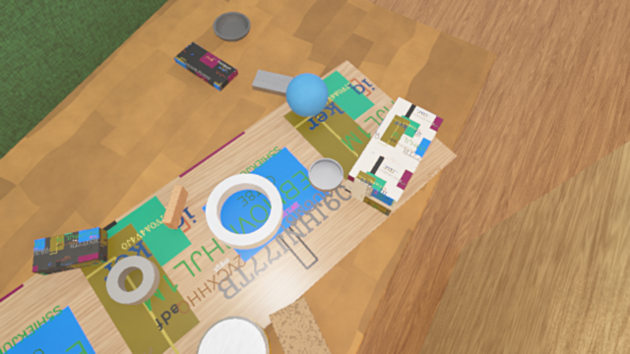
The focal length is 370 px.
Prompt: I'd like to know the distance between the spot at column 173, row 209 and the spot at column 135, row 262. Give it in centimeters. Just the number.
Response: 8.1

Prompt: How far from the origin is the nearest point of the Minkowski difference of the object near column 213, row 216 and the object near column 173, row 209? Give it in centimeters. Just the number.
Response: 3.9

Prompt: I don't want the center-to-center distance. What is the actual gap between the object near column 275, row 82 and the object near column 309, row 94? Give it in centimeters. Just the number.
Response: 1.2

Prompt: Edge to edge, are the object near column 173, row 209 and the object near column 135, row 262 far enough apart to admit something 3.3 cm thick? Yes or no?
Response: yes

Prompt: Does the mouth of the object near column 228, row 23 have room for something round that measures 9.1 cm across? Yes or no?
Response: no

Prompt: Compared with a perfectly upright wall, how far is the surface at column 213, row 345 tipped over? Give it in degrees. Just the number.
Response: 90

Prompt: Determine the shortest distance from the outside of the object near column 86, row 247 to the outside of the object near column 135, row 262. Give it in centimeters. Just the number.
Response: 2.0

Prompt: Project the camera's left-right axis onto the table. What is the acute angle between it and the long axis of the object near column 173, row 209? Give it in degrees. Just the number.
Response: 82

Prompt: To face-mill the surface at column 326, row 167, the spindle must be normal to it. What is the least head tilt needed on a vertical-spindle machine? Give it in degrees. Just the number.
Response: 1

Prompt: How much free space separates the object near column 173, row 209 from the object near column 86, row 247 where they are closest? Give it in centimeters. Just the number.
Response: 8.4

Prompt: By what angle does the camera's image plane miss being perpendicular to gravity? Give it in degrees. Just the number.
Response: 24

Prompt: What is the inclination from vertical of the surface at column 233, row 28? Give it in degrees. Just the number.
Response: 90

